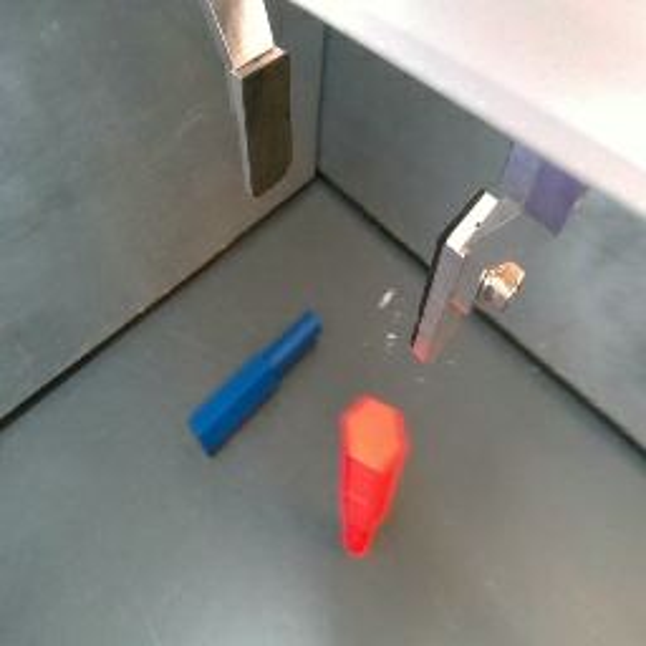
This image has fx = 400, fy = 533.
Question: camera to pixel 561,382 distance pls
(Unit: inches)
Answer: 10.6 in.

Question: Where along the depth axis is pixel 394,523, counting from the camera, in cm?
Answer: 22.8 cm.

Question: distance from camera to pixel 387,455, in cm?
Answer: 14.2 cm.

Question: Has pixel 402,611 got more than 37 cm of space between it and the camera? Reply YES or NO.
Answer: NO.

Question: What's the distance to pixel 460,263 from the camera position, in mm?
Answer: 105 mm.

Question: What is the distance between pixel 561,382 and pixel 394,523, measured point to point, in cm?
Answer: 14.2 cm.

